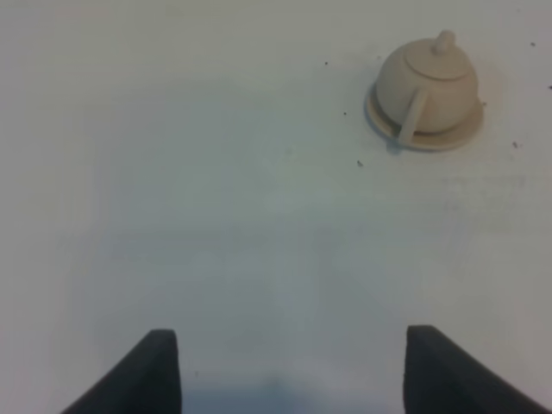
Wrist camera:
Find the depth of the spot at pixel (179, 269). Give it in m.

0.408 m

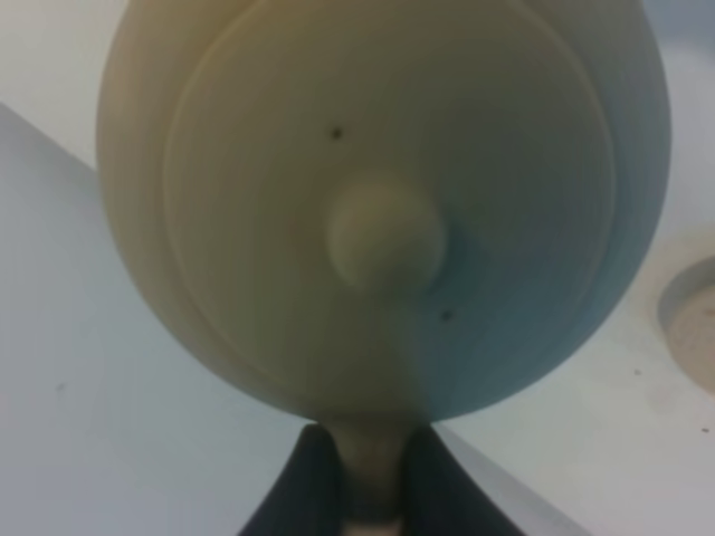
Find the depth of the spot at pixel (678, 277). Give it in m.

0.279 m

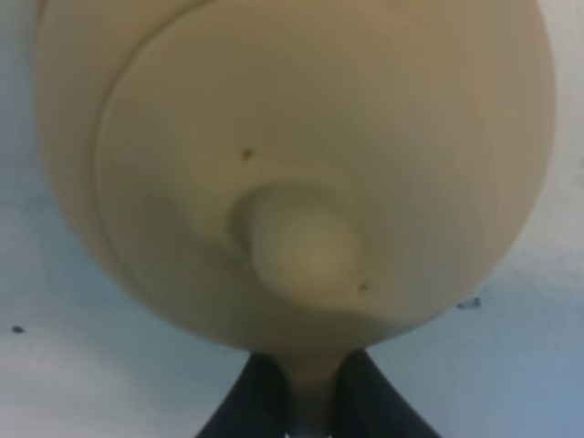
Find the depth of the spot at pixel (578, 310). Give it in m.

0.201 m

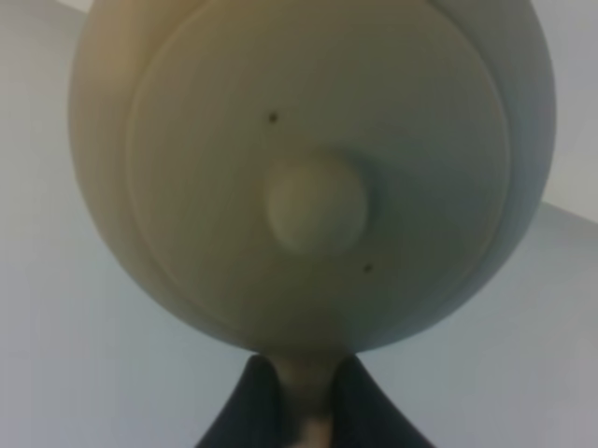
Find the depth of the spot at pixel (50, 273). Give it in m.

0.237 m

